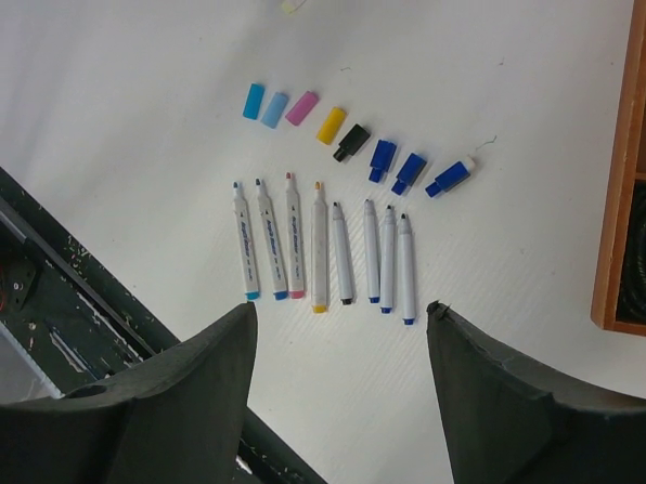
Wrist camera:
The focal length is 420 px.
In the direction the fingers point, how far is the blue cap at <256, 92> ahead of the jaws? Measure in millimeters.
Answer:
281 mm forward.
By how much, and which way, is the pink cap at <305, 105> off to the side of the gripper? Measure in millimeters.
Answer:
33 mm left, approximately.
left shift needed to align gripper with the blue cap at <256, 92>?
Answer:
Yes
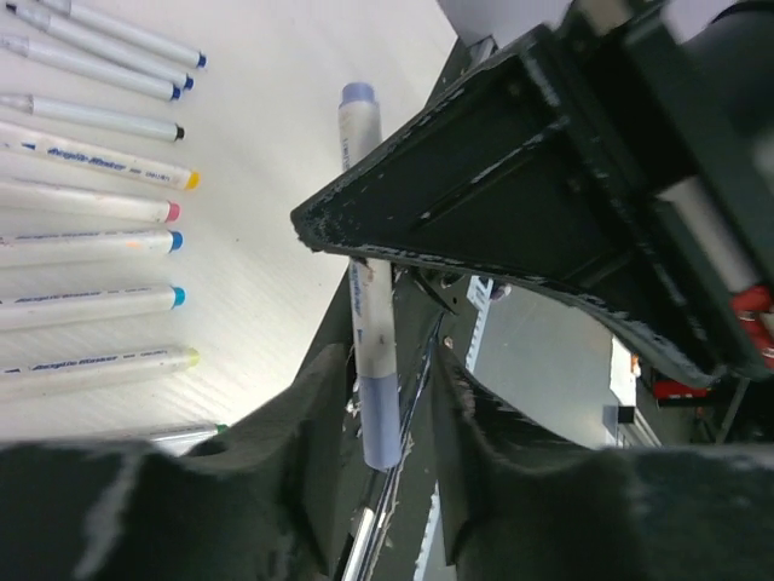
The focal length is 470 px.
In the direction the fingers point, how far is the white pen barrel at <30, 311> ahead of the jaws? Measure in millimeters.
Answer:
40 mm forward.
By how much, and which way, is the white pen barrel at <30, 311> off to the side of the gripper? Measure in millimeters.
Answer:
152 mm left, approximately.
